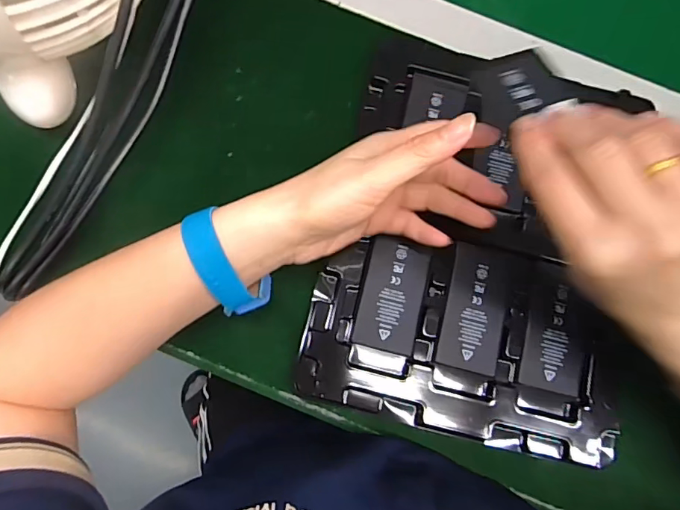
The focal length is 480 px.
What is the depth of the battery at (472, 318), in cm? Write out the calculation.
Endpoints: (488, 249), (464, 370)
Real size ≈ 8.6 cm
Apparent size = √((488 − 464)² + (370 − 249)²) = 123 px
Distance from the camera = focal length × real size / apparent size = 480 × 8.6 / 123 = 33.6 cm
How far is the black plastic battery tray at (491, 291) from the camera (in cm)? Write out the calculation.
Endpoints: (529, 48), (437, 433)
Real size ≈ 28.4 cm
Apparent size = √((529 − 437)² + (433 − 48)²) = 396 px
Distance from the camera = focal length × real size / apparent size = 480 × 28.4 / 396 = 34.4 cm
